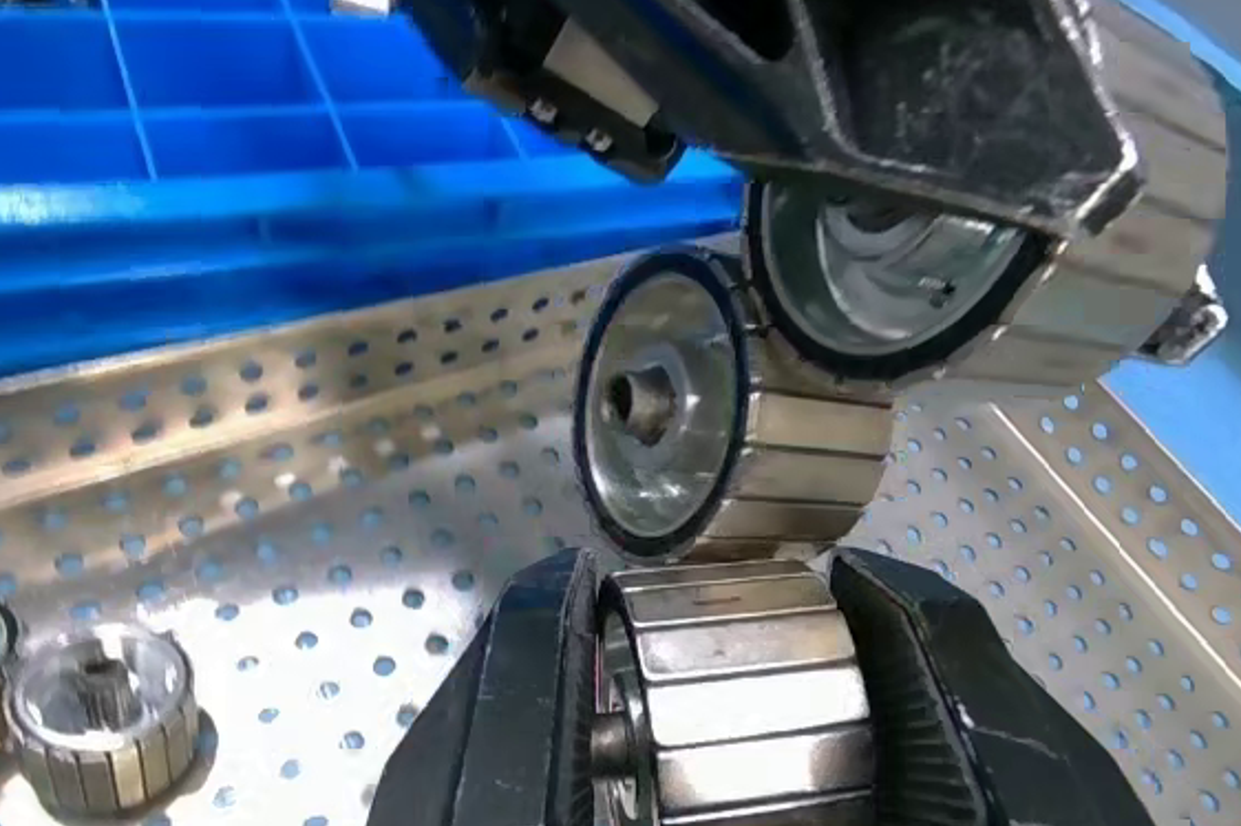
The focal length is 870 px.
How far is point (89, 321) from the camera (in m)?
0.213
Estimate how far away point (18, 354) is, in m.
0.210
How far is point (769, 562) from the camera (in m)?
0.094
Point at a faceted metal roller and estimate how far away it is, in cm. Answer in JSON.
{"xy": [102, 712], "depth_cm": 17.3}
